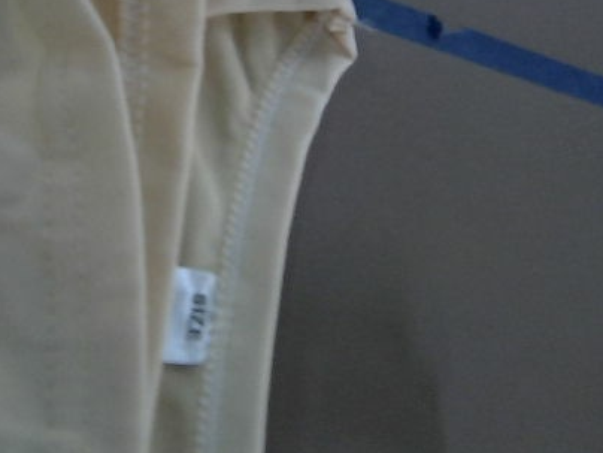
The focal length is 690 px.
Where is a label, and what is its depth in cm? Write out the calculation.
Position in the image: (194, 286)
Edge pixels: (184, 364), (196, 269)
Apparent size = sqrt((196 - 184)^2 + (364 - 269)^2) = 96 px
Actual size: about 2.0 cm
Depth = focal length * actual size / apparent size = 690 * 2.0 / 96 = 14.4 cm
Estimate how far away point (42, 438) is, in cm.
13.2
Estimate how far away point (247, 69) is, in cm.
17.0
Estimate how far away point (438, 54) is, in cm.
20.0
